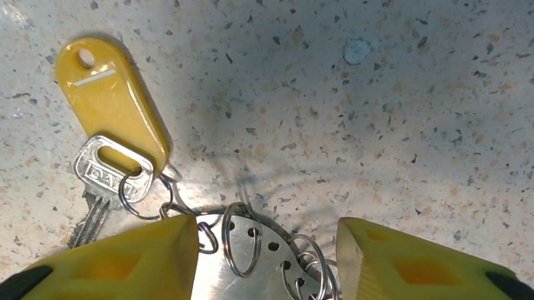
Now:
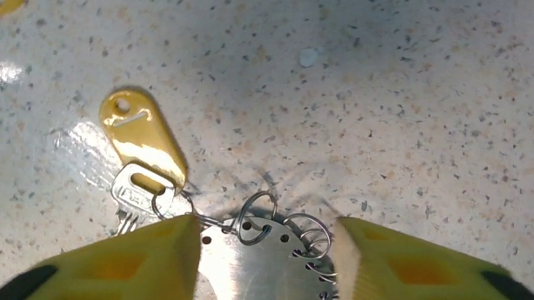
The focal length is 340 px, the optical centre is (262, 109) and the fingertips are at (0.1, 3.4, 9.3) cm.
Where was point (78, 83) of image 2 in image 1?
[55, 38]
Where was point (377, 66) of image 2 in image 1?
[441, 77]
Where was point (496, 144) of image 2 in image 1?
out of view
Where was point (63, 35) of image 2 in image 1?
out of view
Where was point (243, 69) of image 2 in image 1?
[271, 54]
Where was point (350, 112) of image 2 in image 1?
[395, 129]
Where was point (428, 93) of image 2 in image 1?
[497, 121]
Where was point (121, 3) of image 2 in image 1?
out of view
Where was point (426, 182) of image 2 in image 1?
[468, 225]
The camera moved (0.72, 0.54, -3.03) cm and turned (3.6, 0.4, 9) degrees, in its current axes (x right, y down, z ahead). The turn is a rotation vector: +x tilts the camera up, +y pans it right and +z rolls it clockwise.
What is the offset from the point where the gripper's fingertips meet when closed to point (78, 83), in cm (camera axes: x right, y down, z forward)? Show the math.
Match in image 1: (55, 38)
Lens distortion: small
Corrected for the turn = (55, 38) rotated by (-3.6, -0.4, -9) degrees = (47, 93)
Disparity in x = 47 − 78 = -31 px
Pixels from centre = 47 − 262 = -215 px
Depth = (focal length × move right − pixels from centre × move ahead) / disparity = (340 × 0.72 − (-215) × (-3.03)) / (-31) = (244.8 − 651.45) / (-31) = -406.65 / (-31) = 13.1 cm
Right of the camera = (x − centre x) × depth / focal length = (78 − 262) × 13.1 / 340 = -7.1 cm
Down from the camera = (y − centre y) × depth / focal length = (83 − 109) × 13.1 / 340 = -1.0 cm
From the fingertips = (right, down, depth) − fingertips = (-7.1, -1.0, 13.1) − (0.1, 3.4, 9.3) = (-7.2, -4.4, 3.8) cm
Between the fingers? no
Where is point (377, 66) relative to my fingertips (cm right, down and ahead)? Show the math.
Match in image 1: (441, 77)
Lens distortion: small
Corrected for the turn = (441, 77) rotated by (-3.6, -0.4, -9) degrees = (431, 71)
Disparity in x = 431 − 377 = 54 px
Pixels from centre = 431 − 262 = 169 px
Depth = (focal length × move right − pixels from centre × move ahead) / disparity = (340 × 0.72 − 169 × (-3.03)) / 54 = (244.8 − (-512.07)) / 54 = 756.87 / 54 = 14.0 cm
Right of the camera = (x − centre x) × depth / focal length = (377 − 262) × 14.0 / 340 = 4.7 cm
Down from the camera = (y − centre y) × depth / focal length = (66 − 109) × 14.0 / 340 = -1.8 cm
From the fingertips = (right, down, depth) − fingertips = (4.7, -1.8, 14.0) − (0.1, 3.4, 9.3) = (4.6, -5.2, 4.7) cm
Between the fingers? no
